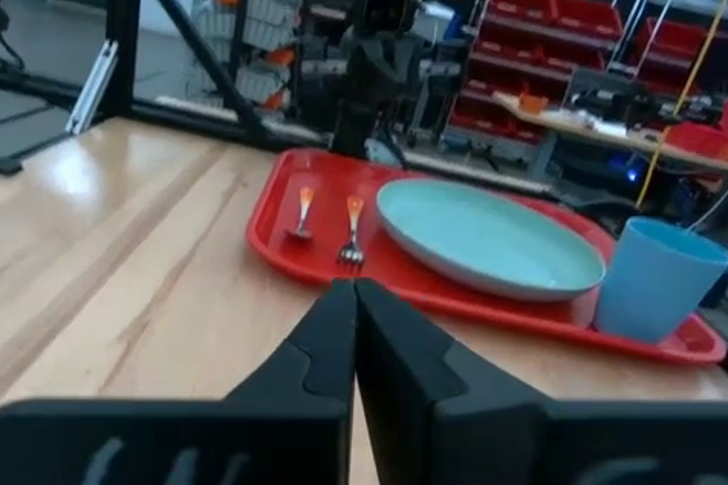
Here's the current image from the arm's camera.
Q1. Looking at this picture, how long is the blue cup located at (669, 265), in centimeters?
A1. 10.4 cm

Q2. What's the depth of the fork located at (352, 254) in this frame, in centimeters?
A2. 48.2 cm

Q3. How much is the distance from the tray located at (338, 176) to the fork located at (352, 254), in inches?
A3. 9.1 in

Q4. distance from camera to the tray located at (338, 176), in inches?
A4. 27.3 in

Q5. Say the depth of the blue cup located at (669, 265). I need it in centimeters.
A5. 39.0 cm

